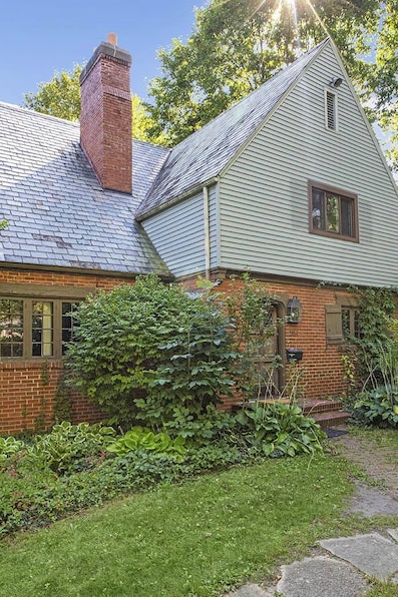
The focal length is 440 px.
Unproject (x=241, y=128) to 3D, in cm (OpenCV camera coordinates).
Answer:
(94, -390, 1062)

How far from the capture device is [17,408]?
7408mm

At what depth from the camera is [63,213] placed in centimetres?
935

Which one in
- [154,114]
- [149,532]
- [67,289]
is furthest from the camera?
[154,114]

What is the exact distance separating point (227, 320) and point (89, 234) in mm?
4091

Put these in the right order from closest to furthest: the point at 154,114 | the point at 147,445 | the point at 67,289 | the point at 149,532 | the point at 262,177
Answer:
the point at 149,532, the point at 147,445, the point at 67,289, the point at 262,177, the point at 154,114

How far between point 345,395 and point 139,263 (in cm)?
566

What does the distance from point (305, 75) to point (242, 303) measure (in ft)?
22.7

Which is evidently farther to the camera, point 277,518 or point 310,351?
point 310,351

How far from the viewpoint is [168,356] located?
6.84 m

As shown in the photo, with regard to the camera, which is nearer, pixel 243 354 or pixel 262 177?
pixel 243 354

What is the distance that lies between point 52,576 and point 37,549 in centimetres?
54

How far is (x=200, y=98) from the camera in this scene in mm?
20859

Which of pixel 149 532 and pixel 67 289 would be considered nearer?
pixel 149 532

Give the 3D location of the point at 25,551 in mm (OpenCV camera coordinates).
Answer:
(-1440, 2103, 3424)

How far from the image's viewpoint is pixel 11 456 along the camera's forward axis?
5679 millimetres

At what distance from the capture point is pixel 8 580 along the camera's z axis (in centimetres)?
297

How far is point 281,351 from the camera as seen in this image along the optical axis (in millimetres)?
9798

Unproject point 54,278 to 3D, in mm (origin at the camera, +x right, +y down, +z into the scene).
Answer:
(-2692, -349, 8067)

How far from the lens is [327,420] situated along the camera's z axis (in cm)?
840

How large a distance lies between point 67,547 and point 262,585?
161 cm

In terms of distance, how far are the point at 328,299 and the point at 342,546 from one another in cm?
785

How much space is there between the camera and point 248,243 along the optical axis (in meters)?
9.33
